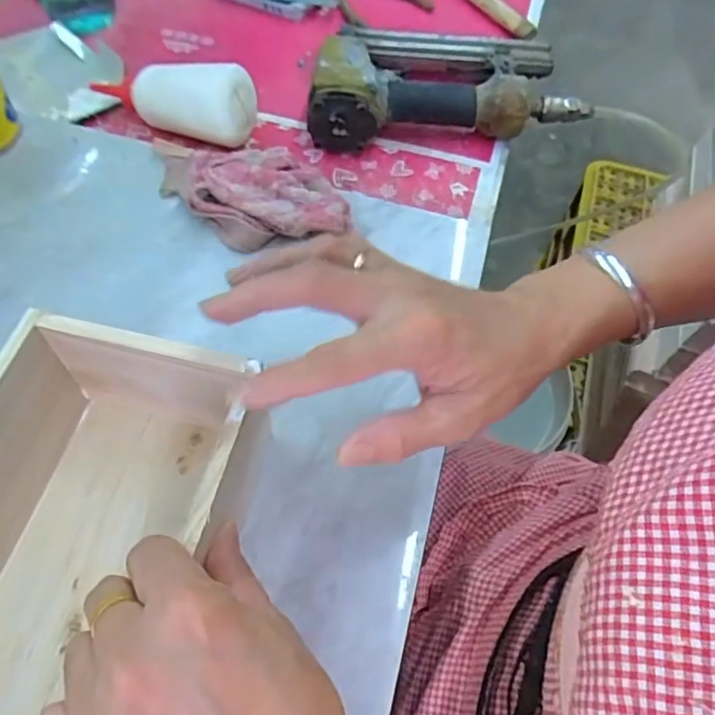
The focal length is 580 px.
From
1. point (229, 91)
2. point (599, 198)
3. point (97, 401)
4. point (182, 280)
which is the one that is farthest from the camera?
point (599, 198)

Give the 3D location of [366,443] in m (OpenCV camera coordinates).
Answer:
(0.004, 0.038, 0.254)

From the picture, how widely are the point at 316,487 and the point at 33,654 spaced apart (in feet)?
0.55

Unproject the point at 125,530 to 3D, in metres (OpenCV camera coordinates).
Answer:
(-0.133, 0.100, 0.332)

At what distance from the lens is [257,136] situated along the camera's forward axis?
0.54 m

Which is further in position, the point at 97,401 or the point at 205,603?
the point at 97,401

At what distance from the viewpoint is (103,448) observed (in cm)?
35.7

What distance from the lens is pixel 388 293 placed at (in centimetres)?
26.3

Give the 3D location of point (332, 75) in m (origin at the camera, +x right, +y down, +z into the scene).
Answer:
(-0.021, -0.236, 0.483)

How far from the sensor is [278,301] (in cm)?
25.7

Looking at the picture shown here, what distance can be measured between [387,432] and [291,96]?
1.477 feet

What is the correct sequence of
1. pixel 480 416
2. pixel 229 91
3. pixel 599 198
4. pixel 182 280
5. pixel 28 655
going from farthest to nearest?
pixel 599 198 → pixel 229 91 → pixel 182 280 → pixel 28 655 → pixel 480 416

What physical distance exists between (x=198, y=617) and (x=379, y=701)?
14.5 centimetres

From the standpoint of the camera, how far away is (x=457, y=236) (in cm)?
47.1

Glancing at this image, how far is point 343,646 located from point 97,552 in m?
0.15

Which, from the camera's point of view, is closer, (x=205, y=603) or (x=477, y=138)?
(x=205, y=603)

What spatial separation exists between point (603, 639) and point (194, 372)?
21.7cm

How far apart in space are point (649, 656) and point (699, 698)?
0.01 meters

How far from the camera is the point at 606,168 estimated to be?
110.8 centimetres

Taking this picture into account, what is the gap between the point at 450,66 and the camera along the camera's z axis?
0.57 m

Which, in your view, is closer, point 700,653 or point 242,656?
point 700,653

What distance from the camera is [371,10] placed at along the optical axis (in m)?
0.68

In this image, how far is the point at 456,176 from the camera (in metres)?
0.51
